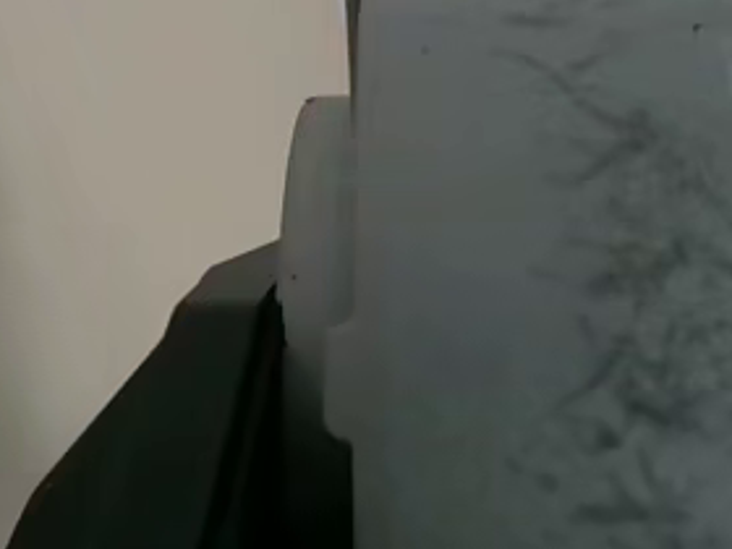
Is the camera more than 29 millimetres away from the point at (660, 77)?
Yes.
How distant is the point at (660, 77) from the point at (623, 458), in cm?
2.7
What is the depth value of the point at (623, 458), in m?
0.059
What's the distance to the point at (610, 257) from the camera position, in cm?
6.3
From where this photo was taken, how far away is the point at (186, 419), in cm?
6.8
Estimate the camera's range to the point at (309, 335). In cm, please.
7.2
